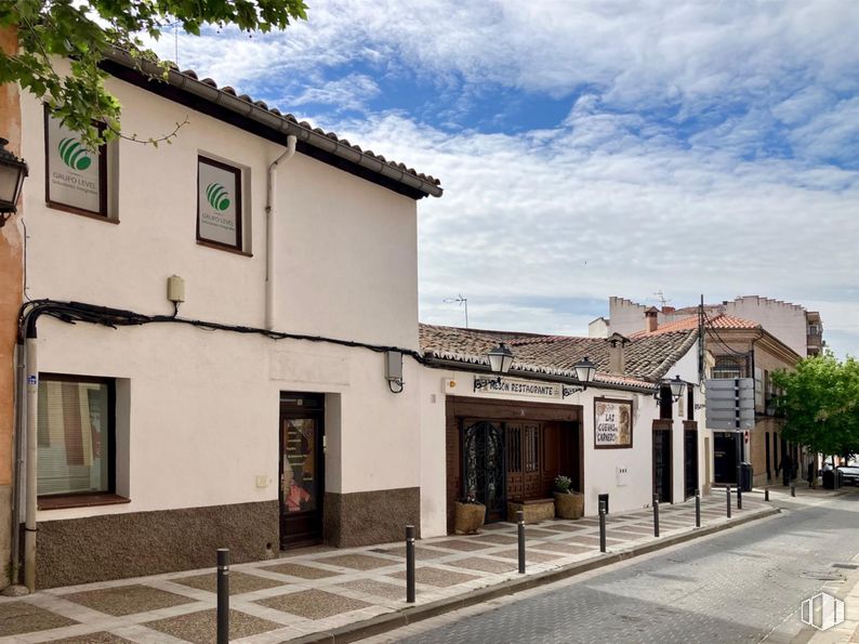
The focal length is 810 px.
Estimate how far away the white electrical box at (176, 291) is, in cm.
974.2
